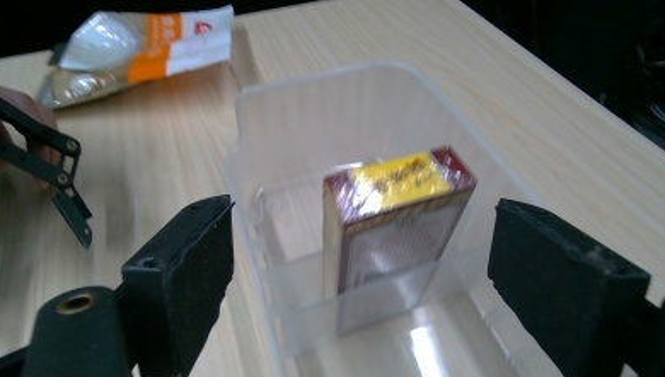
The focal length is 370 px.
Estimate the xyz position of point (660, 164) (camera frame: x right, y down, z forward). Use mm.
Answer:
(290, -21, 332)

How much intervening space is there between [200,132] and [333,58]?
0.177 meters

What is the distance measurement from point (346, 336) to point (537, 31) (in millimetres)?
1358

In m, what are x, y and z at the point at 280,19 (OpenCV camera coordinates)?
(-0.068, -0.221, 0.483)

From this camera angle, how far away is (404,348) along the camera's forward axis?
22.7cm

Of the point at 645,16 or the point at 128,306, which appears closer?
the point at 128,306

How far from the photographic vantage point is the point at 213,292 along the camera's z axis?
0.080m

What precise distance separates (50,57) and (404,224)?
1.534 feet

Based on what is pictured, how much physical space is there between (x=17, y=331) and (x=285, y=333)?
6.99 inches

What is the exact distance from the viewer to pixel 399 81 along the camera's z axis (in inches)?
10.39

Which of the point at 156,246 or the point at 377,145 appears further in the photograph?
the point at 377,145

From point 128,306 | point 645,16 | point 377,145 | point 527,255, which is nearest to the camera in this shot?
point 128,306

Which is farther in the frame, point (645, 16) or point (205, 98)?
point (645, 16)

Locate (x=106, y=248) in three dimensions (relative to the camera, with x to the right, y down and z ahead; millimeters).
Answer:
(-165, 44, 266)

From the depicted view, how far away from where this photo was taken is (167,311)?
0.063 metres

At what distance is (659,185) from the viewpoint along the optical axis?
316mm

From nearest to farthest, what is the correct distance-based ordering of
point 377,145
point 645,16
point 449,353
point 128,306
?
point 128,306, point 449,353, point 377,145, point 645,16

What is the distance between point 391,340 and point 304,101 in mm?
168

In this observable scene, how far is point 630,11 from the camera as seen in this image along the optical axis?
3.314ft

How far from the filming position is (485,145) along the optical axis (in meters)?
0.213

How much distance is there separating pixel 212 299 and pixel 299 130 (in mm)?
206

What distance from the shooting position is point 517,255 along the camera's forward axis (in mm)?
87

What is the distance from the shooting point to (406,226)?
152mm
